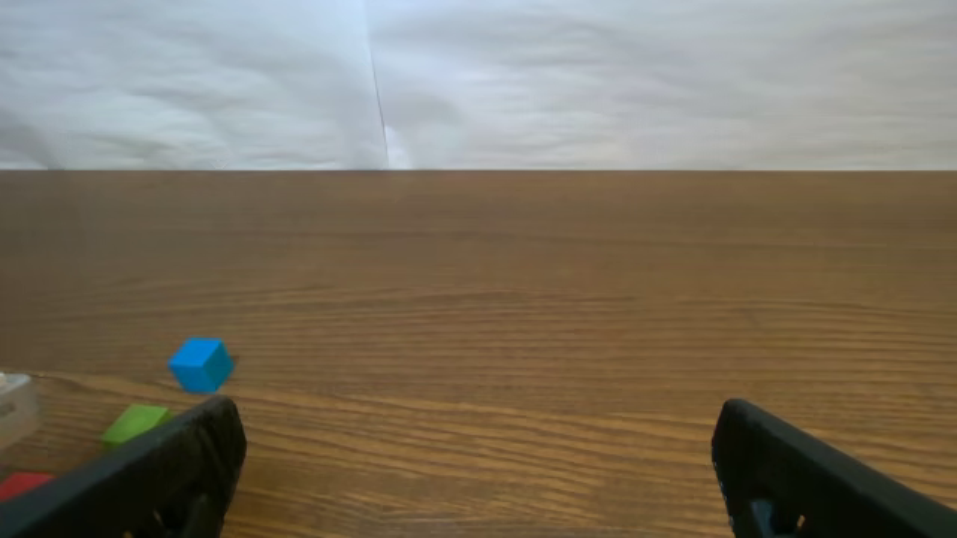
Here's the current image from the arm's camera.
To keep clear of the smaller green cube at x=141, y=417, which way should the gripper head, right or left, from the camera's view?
right
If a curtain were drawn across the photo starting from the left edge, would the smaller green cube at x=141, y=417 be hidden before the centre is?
yes
